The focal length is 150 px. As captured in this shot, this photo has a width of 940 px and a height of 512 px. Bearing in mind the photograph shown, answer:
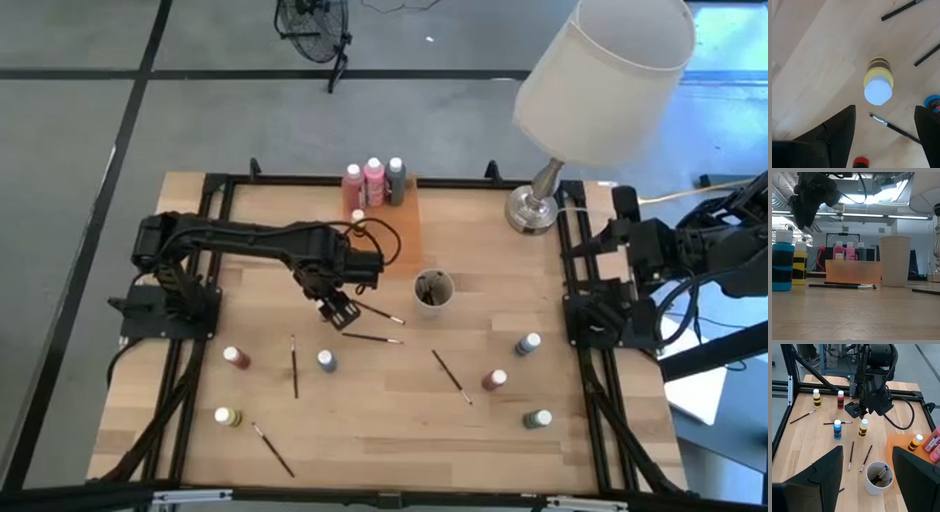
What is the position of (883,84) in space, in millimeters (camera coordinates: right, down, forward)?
(26, 0, 139)

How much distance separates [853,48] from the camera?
23.1 cm

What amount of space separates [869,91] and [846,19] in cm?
12.6

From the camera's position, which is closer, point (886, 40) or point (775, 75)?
point (886, 40)

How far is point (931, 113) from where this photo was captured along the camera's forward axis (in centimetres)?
8.6

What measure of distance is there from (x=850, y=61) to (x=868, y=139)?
6.09 inches

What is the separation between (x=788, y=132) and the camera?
0.31m

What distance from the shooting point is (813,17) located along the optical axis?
0.22 meters

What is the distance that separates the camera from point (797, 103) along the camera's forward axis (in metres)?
0.28

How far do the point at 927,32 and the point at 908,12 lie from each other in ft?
0.12

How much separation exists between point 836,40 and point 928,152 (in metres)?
0.20

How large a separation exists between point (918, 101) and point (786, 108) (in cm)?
23.9

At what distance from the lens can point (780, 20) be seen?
0.767 feet

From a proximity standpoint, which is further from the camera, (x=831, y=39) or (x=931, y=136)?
(x=831, y=39)

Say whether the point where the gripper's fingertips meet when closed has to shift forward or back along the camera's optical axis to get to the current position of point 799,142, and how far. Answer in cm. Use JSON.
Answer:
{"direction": "back", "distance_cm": 6.8}

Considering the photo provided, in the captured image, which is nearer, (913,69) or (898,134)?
(913,69)

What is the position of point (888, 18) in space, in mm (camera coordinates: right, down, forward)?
(46, -91, 207)

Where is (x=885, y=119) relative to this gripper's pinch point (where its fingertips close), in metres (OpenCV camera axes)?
(0.032, 0.043, 0.160)

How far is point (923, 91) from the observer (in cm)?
23.7

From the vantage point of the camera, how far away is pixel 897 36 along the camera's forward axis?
0.21 metres

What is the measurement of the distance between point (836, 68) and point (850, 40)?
0.163 ft

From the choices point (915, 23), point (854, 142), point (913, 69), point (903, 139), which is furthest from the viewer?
point (854, 142)

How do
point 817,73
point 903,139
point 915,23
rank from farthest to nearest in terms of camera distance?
point 903,139, point 817,73, point 915,23

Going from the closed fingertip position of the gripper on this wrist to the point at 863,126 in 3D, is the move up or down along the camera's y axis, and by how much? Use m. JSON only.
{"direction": "down", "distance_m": 0.059}

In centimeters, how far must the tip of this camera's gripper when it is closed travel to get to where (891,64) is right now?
13.7

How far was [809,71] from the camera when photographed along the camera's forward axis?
0.841 ft

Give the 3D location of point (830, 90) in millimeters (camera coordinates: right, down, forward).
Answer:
(-43, 11, 263)
